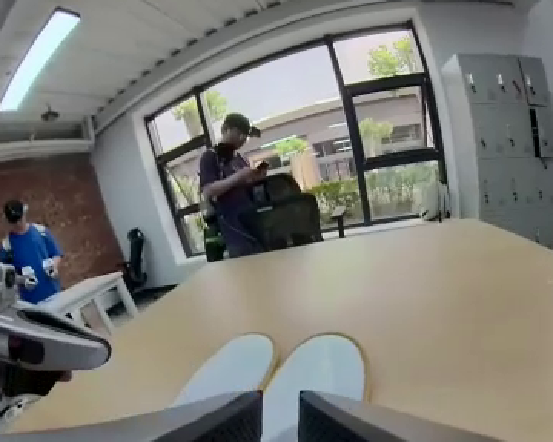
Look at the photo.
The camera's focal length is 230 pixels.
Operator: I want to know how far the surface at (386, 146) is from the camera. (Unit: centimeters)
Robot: ~243.8 centimeters.
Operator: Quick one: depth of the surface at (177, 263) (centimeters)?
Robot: ~314.5 centimeters.
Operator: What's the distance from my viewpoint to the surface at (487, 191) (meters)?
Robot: ~1.544 meters.
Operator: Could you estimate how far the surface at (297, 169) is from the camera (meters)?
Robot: ~2.748 meters.
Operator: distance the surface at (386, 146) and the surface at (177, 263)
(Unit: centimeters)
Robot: ~303.7 centimeters.
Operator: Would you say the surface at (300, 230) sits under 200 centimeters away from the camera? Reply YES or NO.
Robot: YES.
